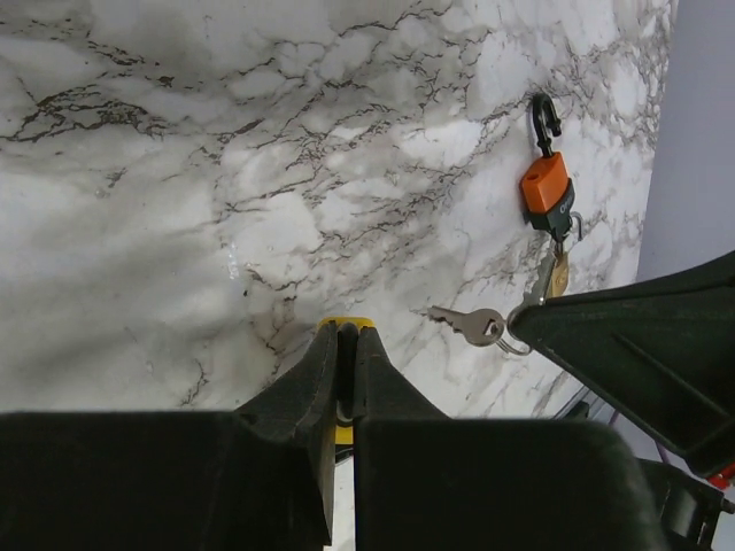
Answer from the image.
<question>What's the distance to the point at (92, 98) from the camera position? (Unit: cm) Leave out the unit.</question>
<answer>13.4</answer>
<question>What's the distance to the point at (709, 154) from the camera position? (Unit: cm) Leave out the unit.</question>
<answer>55.6</answer>
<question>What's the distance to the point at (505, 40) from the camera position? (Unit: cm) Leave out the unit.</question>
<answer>28.3</answer>
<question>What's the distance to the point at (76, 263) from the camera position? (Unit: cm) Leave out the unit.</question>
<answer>14.0</answer>
